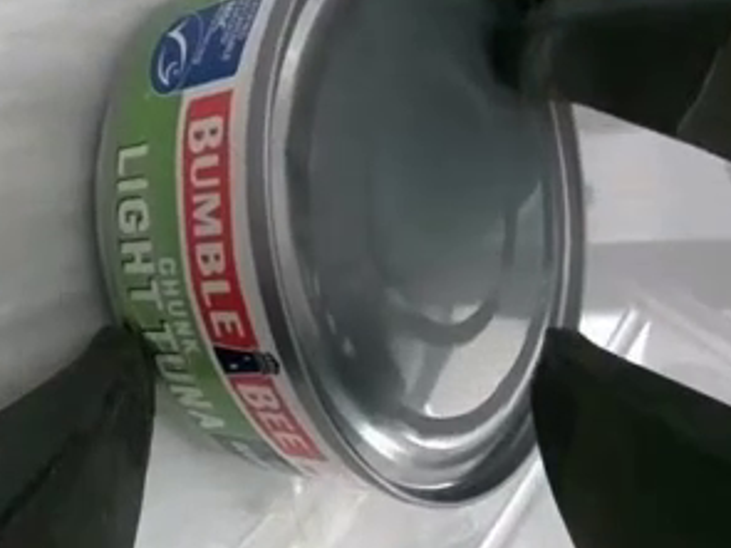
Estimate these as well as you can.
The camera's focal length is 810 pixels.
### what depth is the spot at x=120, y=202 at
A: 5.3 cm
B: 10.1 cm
B

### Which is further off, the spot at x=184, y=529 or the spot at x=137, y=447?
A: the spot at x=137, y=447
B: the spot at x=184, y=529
B

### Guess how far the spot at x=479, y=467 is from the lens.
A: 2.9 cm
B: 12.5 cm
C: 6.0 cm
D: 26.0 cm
B

